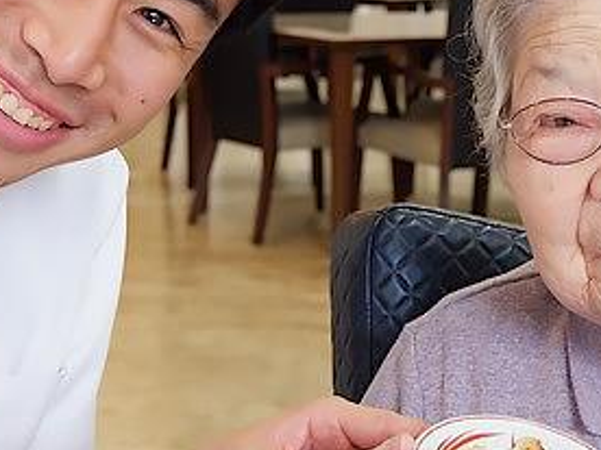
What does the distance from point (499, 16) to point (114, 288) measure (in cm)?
45

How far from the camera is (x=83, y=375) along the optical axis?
4.89 feet

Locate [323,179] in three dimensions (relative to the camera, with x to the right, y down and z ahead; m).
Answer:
(0.10, -0.21, 7.33)

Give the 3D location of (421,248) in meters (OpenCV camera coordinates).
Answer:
(0.13, 0.03, 1.72)

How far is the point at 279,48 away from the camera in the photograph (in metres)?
6.78

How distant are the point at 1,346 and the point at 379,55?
5.33 meters

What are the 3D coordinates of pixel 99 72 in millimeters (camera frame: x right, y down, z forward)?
(-150, -113, 1193)

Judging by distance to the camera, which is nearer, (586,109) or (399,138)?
(586,109)

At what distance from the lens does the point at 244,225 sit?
22.1 ft

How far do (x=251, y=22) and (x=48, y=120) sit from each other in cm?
27

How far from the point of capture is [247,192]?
24.8ft

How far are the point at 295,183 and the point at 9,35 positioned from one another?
661cm

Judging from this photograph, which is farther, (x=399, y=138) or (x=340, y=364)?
(x=399, y=138)

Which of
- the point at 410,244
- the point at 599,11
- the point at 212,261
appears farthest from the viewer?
the point at 212,261

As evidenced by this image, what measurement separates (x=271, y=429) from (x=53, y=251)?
28cm

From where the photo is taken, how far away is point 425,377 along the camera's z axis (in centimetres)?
156

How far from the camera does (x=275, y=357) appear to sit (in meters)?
4.78

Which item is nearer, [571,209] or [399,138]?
[571,209]

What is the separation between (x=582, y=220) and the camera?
1.42 m

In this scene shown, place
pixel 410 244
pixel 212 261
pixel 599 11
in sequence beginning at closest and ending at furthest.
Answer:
pixel 599 11
pixel 410 244
pixel 212 261

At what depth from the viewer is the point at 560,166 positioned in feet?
4.66

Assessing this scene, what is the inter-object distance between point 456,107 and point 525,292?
4310 mm

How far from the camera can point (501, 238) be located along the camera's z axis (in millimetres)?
1752
